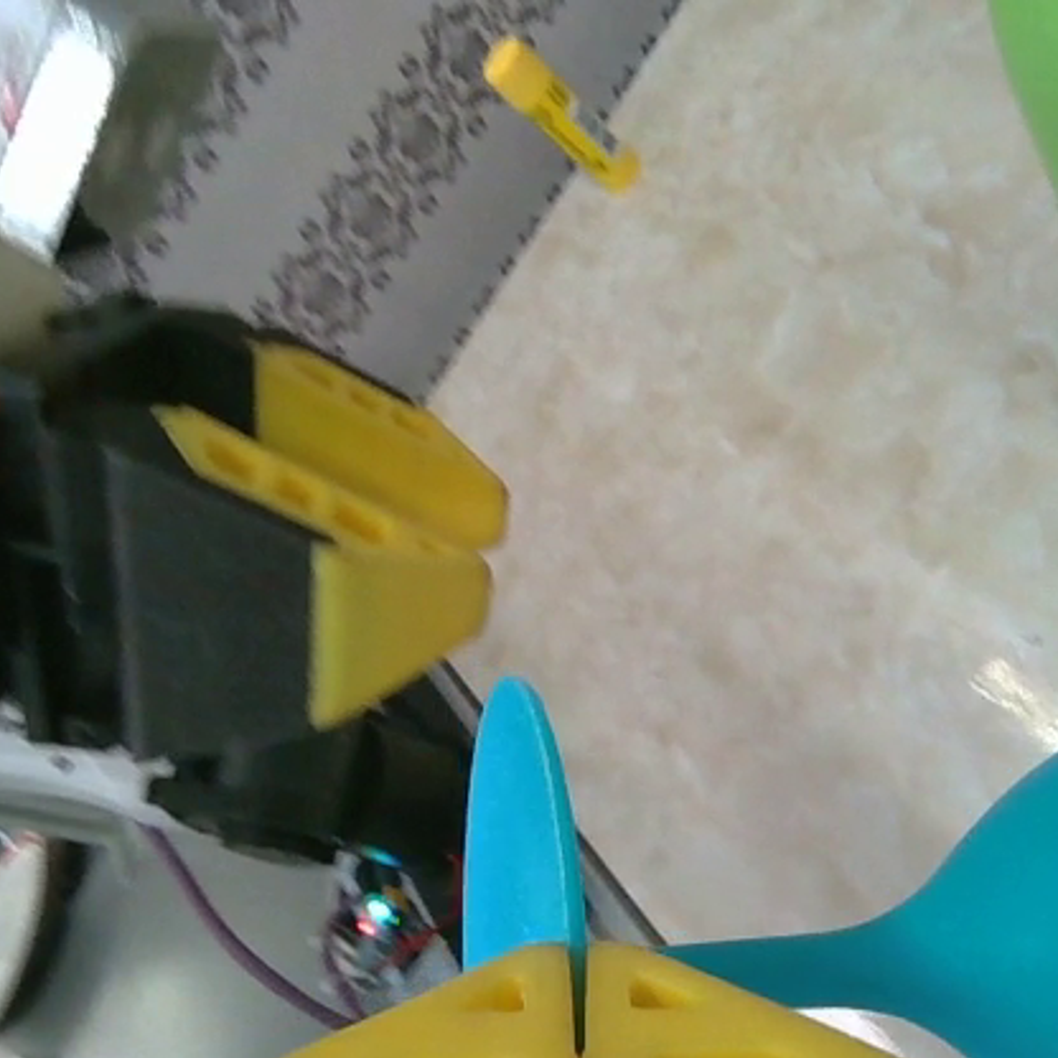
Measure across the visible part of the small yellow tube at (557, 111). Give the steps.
Real span ≈ 11.0 cm
Endpoints: (492, 49), (633, 185)
Apparent span = √((633 − 492)² + (185 − 49)²) = 196 px
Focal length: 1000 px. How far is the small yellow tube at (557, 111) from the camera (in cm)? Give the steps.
Depth = focal length × real span ÷ apparent span = 1000 × 11.0 ÷ 196 = 56.1 cm
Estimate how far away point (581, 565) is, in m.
0.507
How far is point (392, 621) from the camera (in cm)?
17.6
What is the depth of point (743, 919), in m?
0.378
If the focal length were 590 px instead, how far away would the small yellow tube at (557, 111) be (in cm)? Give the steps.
Depth = focal length × real span ÷ apparent span = 590 × 11.0 ÷ 196 = 33.1 cm
